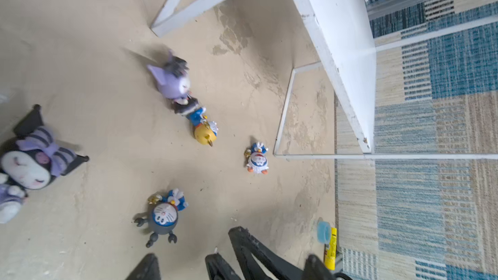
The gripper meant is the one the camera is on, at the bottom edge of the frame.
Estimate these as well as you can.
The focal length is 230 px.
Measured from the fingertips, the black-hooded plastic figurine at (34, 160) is 5.7 inches away.
